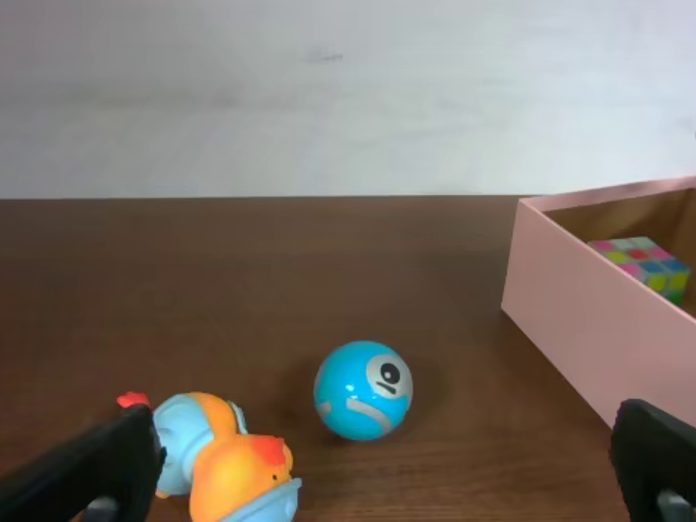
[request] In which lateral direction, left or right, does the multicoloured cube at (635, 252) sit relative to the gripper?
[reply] Right
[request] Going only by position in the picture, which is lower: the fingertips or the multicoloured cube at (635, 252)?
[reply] The fingertips
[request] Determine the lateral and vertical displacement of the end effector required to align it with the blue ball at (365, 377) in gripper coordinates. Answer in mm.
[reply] Left 13mm and down 101mm
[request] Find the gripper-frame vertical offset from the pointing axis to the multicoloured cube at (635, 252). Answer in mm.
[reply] Down 89mm
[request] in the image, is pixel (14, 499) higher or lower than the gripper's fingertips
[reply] Lower
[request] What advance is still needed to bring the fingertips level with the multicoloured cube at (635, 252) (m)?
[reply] Around 0.271m
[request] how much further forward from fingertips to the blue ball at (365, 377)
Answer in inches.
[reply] Around 5.3in
